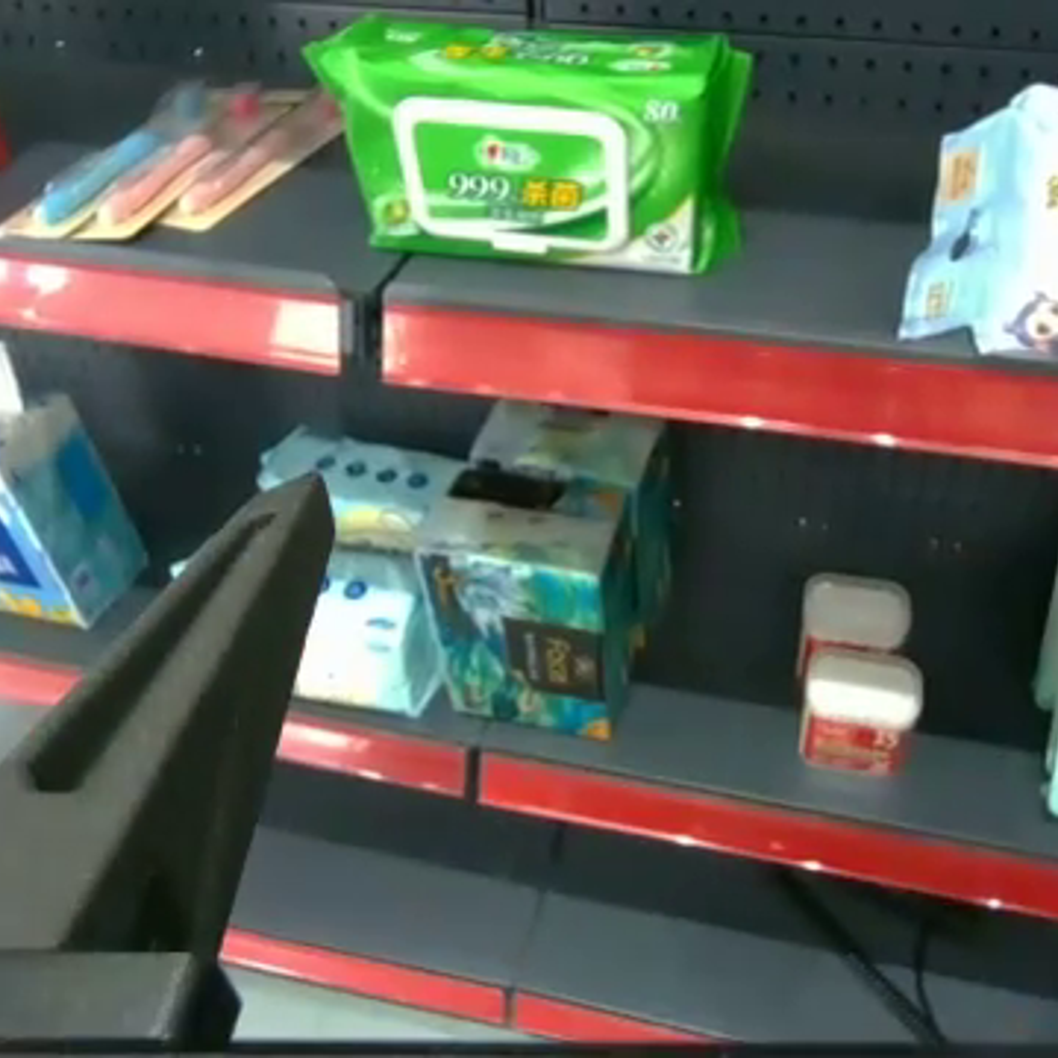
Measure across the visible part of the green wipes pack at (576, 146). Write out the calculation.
Actual size ≈ 18.5 cm
Endpoints: (349, 133), (727, 156)
Apparent size = √((727 - 349)² + (156 - 133)²) = 379 px
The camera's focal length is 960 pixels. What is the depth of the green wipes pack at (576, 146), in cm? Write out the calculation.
Distance = focal length × actual size / apparent size = 960 × 18.5 / 379 = 46.9 cm
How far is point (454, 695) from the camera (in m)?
0.732
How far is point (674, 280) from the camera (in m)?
0.488
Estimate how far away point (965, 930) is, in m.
0.975
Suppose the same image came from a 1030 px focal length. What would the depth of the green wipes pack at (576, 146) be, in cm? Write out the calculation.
Distance = focal length × actual size / apparent size = 1030 × 18.5 / 379 = 50.3 cm
